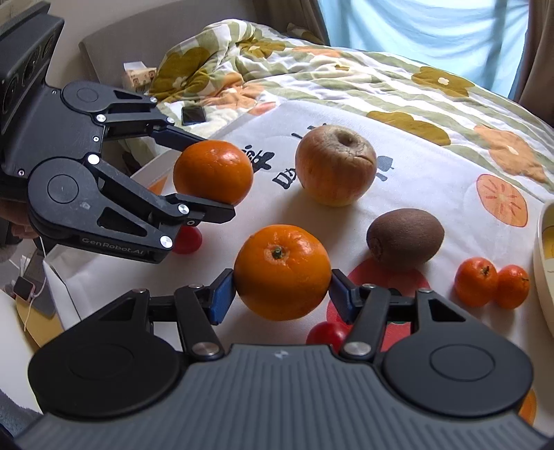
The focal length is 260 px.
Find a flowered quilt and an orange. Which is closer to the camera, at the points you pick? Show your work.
Flowered quilt: pixel (239, 68), depth ≈ 94.4 cm
Orange: pixel (281, 275), depth ≈ 11.8 cm
Depths: 11.8 < 94.4
Closer to the camera: orange
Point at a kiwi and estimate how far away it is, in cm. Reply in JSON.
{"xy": [404, 238], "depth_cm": 17.0}
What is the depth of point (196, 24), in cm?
104.5
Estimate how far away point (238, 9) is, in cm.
121.6
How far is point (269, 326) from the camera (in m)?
0.171
